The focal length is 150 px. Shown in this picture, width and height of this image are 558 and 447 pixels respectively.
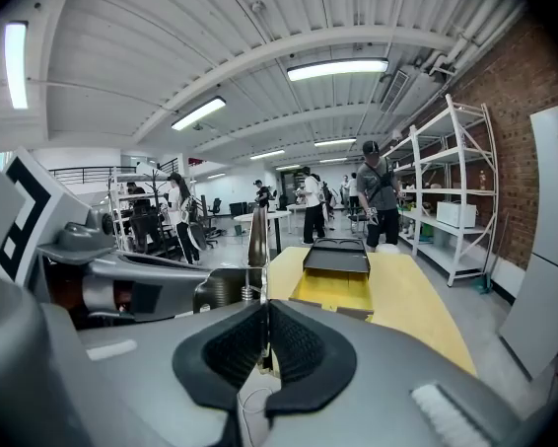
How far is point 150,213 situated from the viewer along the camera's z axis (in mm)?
5611

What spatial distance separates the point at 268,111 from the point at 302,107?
1.971 metres

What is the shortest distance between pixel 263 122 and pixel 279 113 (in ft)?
4.181

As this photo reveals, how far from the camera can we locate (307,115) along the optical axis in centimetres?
796.2

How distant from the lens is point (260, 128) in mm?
8935

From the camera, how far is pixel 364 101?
6536 millimetres

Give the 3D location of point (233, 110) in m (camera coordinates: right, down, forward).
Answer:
(-2.435, -6.293, 6.877)

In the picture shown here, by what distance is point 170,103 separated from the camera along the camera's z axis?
15.048ft

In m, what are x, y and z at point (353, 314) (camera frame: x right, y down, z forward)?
(0.425, 0.506, 0.719)

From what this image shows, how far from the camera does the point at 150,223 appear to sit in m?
5.657

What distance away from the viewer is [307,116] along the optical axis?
798.3cm

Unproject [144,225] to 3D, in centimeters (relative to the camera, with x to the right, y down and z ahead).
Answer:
(-618.1, 6.1, 537.0)

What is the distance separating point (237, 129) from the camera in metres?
9.229

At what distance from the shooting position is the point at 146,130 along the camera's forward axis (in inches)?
217.21
